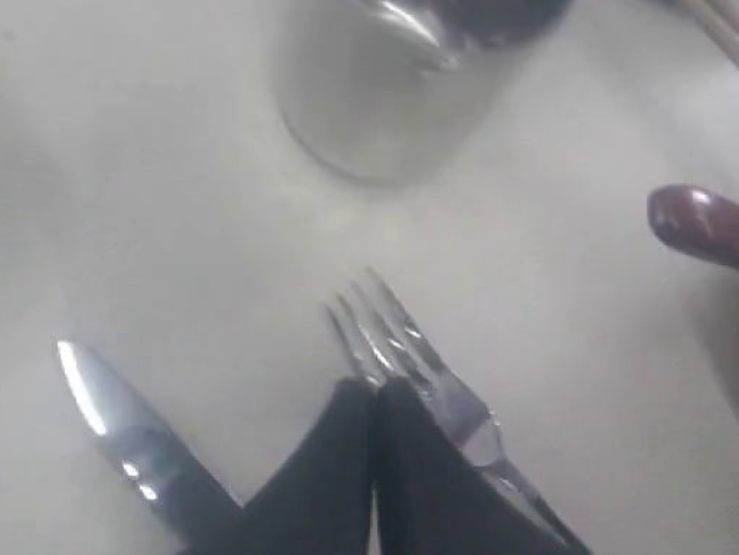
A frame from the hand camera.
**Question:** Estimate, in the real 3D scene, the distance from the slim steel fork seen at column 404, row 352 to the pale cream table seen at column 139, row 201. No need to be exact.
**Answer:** Close to 9 cm.

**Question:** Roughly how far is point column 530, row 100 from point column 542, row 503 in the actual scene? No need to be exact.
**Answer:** Close to 13 cm.

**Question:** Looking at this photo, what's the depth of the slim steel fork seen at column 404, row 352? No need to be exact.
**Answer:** Depth: 21 cm.

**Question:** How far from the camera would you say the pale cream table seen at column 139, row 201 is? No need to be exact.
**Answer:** It's about 22 cm away.

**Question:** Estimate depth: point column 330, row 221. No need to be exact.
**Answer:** Point column 330, row 221 sits about 22 cm away.

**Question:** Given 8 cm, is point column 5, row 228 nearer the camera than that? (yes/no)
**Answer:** No.

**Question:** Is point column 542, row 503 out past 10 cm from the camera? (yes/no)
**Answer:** Yes.

